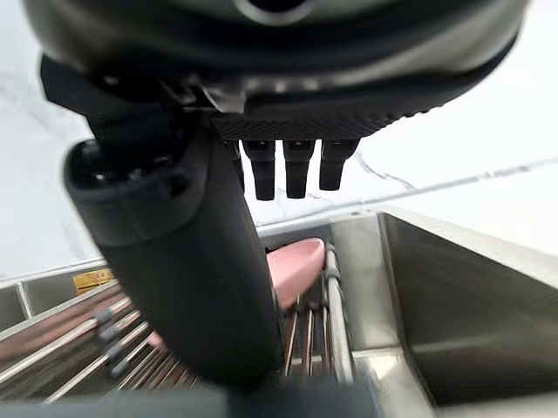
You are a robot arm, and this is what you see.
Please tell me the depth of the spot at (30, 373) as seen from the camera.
The depth is 17.8 centimeters.
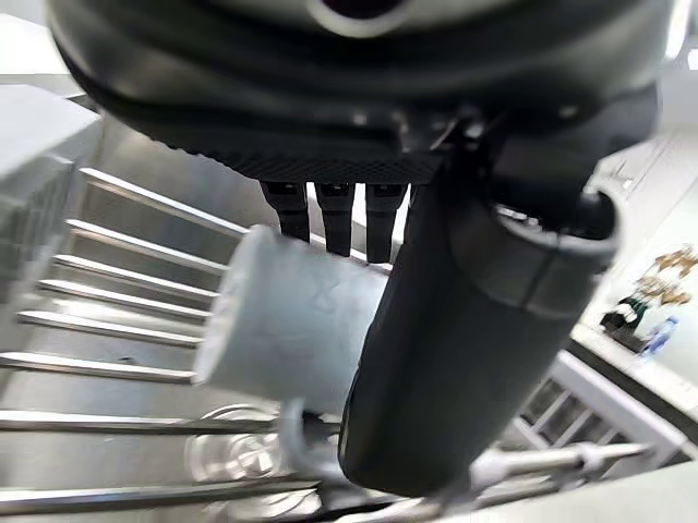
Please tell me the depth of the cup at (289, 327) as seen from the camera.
The depth is 10.9 centimeters.
